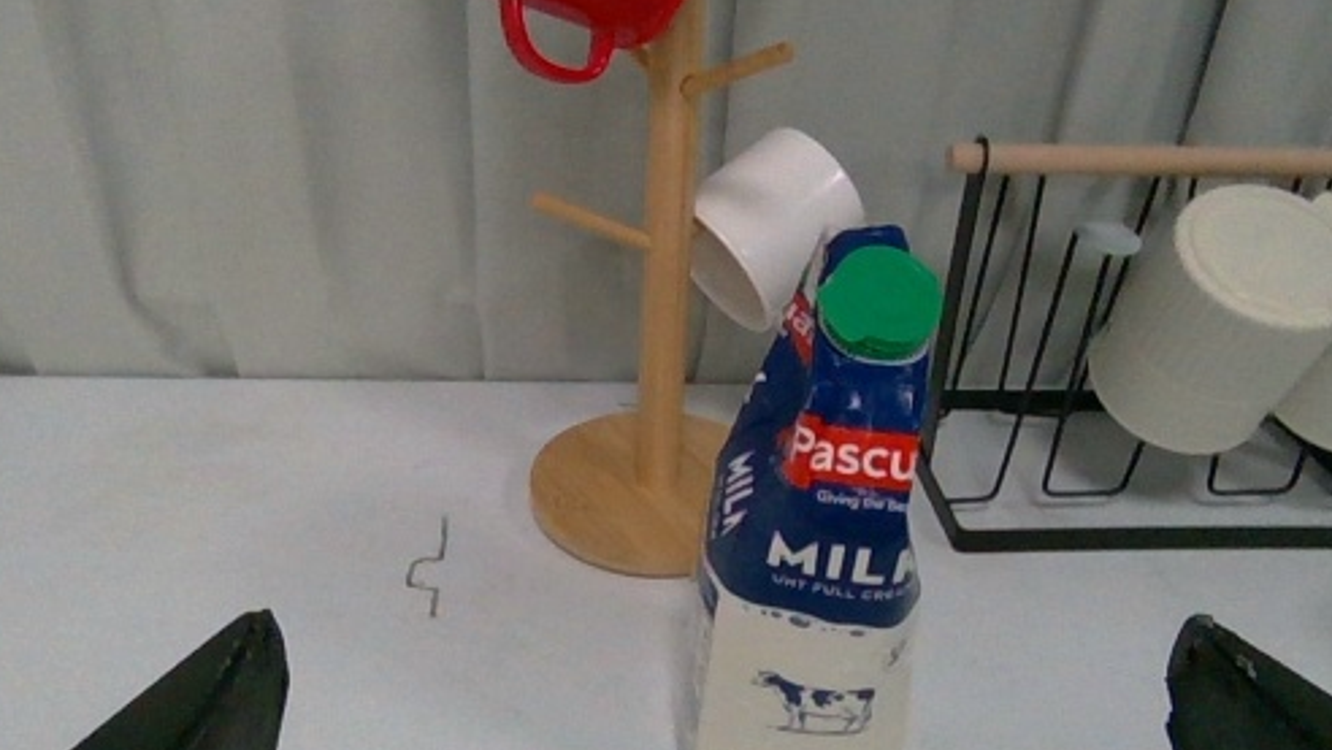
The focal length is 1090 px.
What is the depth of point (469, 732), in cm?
41.9
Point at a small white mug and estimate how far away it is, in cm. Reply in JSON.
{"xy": [781, 196], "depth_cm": 46.9}
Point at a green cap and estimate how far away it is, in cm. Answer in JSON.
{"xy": [883, 299], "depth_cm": 28.6}
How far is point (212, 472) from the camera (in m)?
0.560
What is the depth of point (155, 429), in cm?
59.4
